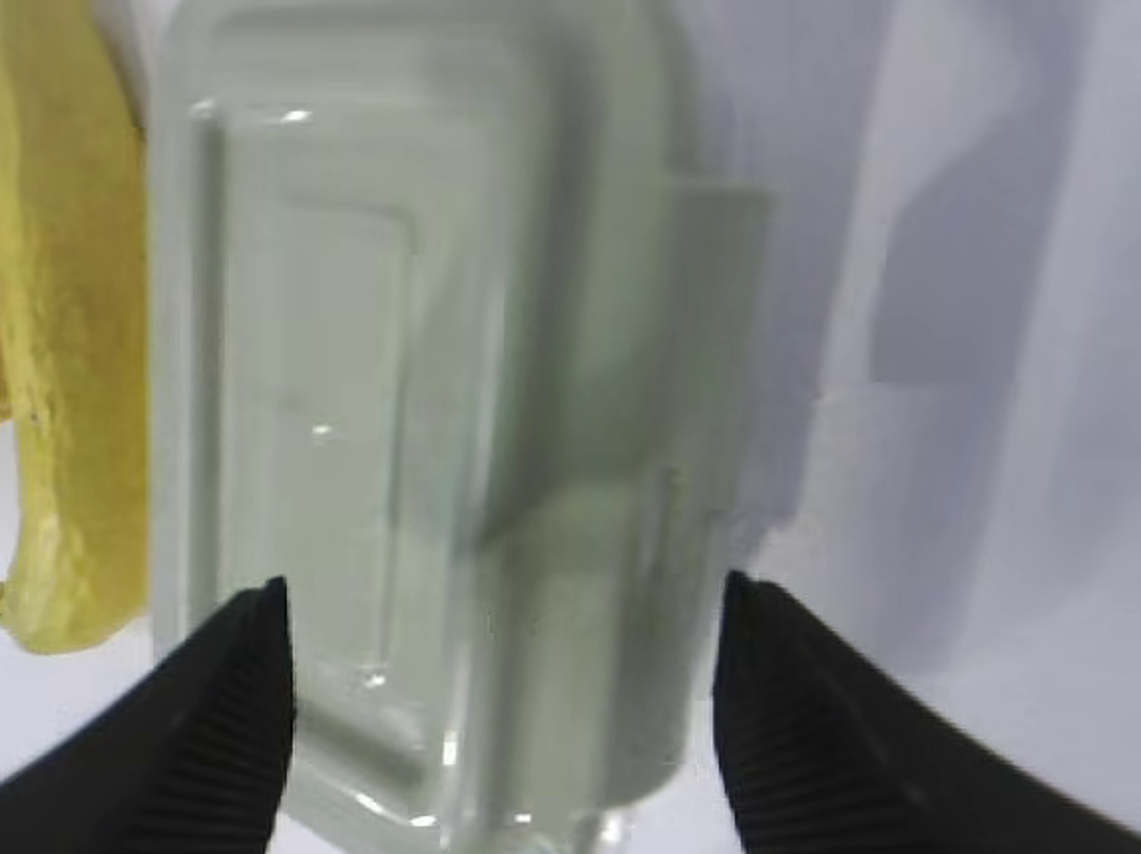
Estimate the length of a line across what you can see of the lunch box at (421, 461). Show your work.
Physical size ≈ 10.6 cm
Edges: (154, 461), (741, 461)
Size in pixels = 741 - 154 = 587 px
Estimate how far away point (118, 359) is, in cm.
24.7
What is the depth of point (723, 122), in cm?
16.7
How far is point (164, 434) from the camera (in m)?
0.17
